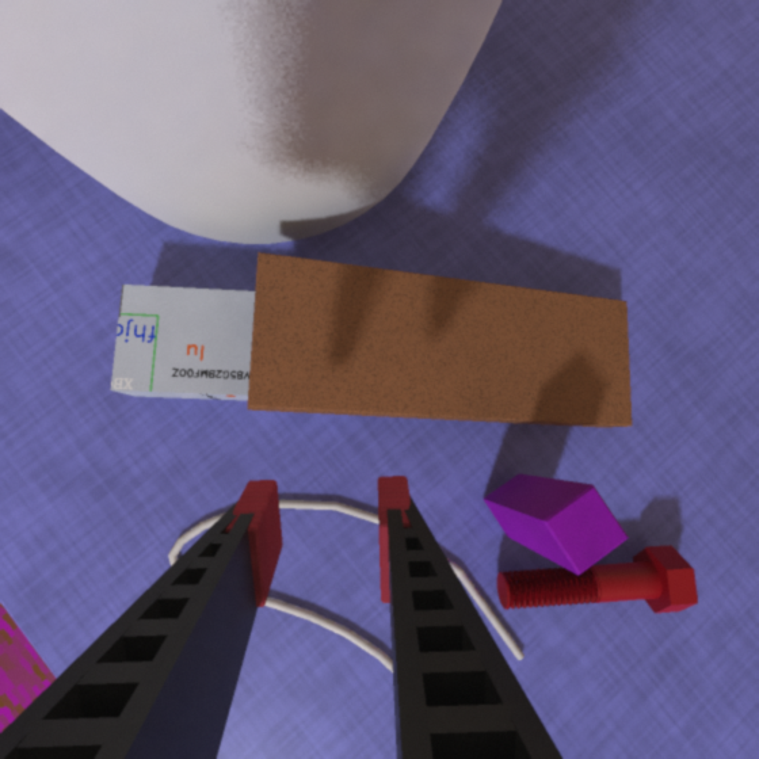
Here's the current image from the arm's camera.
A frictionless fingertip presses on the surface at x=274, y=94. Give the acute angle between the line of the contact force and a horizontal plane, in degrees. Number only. 3
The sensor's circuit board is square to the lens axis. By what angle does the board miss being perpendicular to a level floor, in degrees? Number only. 81
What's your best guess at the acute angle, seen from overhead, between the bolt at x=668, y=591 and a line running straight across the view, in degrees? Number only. 3
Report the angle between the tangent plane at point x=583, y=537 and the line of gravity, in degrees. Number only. 90
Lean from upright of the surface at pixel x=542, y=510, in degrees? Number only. 0
